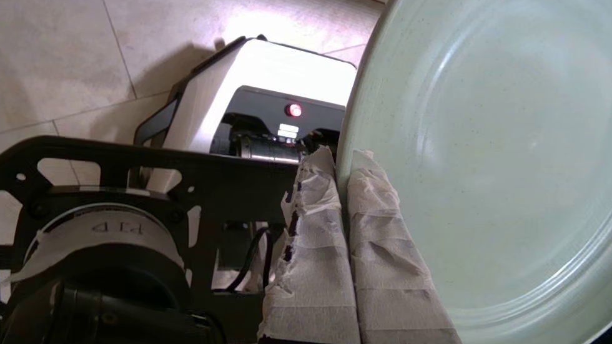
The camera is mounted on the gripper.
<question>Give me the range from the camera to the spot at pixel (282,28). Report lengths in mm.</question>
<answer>1020 millimeters</answer>
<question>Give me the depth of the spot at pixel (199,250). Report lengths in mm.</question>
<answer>311 millimeters</answer>
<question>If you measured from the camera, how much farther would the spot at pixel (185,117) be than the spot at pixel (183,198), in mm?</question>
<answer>469 millimeters</answer>
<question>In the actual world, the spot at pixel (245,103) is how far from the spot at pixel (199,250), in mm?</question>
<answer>514 millimeters</answer>
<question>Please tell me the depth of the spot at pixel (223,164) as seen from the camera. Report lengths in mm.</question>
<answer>296 millimeters</answer>
